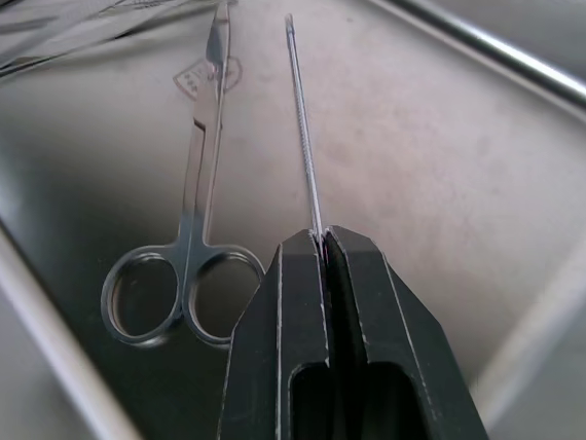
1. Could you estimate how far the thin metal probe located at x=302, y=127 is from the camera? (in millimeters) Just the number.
132
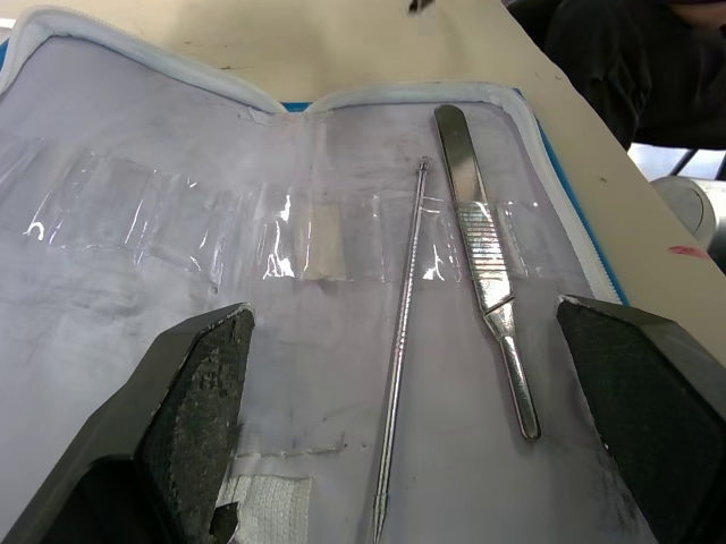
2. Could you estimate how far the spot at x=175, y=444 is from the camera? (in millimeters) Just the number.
60
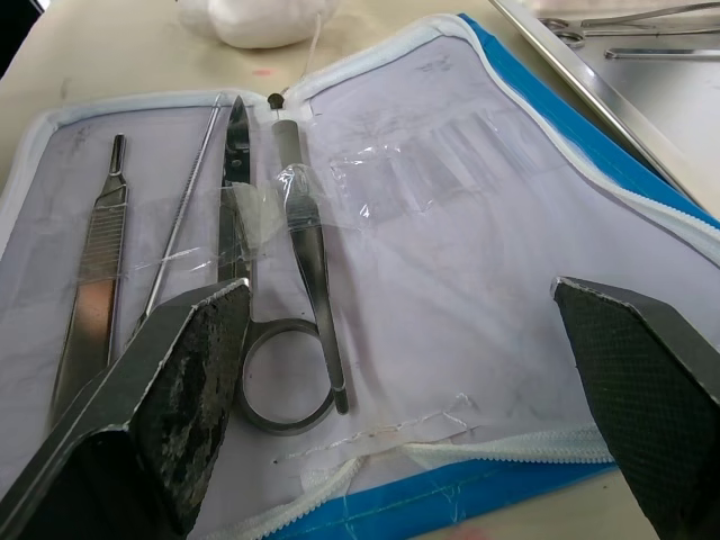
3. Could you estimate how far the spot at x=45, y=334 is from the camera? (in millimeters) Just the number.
103
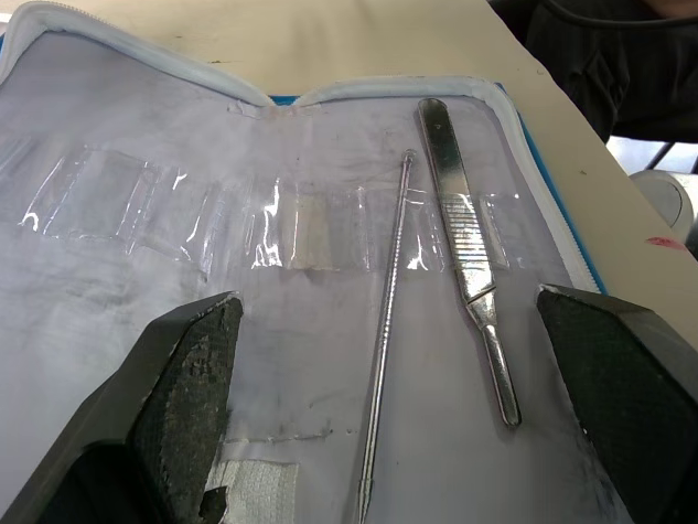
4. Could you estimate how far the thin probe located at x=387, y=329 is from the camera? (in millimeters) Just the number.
99
